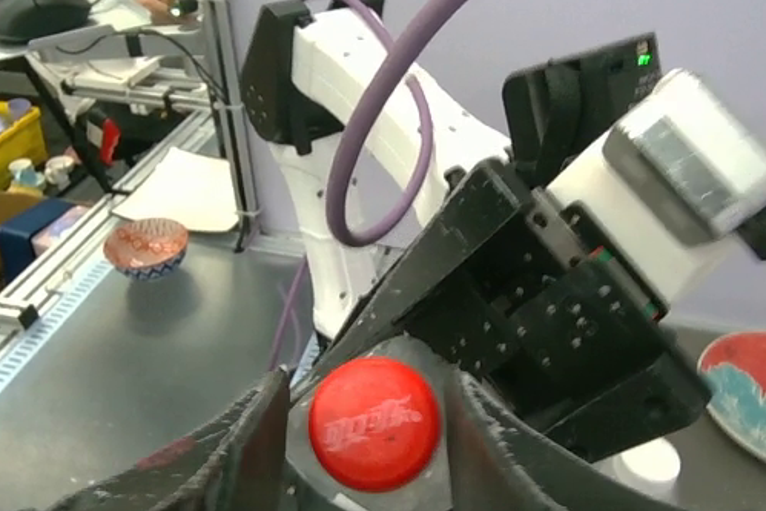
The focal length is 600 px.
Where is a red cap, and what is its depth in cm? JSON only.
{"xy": [373, 421], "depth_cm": 12.7}
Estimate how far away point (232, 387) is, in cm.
73.3
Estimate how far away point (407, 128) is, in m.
0.37
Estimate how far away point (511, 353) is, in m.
0.23
